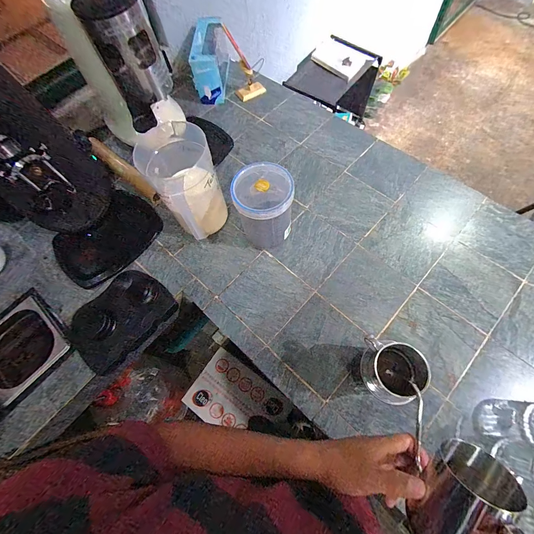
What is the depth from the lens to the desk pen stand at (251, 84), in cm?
80.9
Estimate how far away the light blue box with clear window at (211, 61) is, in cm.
85.6
